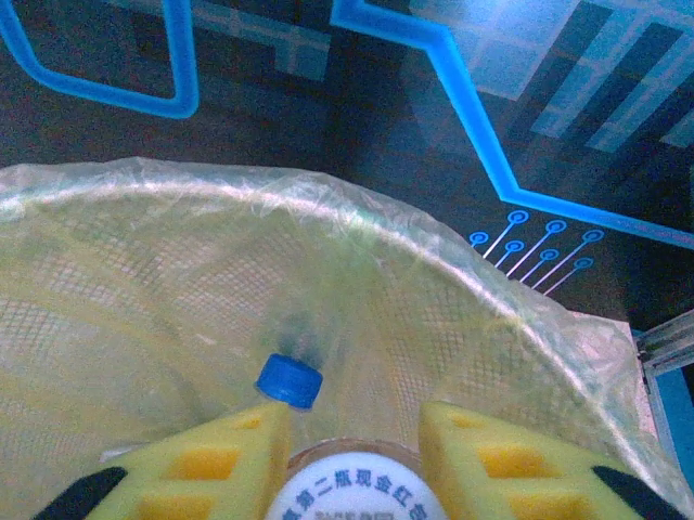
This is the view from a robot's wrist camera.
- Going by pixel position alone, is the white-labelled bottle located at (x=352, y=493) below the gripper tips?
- Yes.
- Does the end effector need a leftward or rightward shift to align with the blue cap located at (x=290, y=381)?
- Left for the blue cap located at (x=290, y=381).
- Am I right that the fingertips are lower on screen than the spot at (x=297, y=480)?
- No.
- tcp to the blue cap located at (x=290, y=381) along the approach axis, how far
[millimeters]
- Roughly 85 mm ahead of the tips.
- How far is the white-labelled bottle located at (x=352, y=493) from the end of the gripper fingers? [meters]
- The fingertips are 0.026 m from the white-labelled bottle located at (x=352, y=493).
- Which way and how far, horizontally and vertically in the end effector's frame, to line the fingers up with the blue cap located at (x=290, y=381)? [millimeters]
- In the end effector's frame, pointing the fingers straight at the blue cap located at (x=290, y=381) calls for a shift of 29 mm left and 65 mm down.
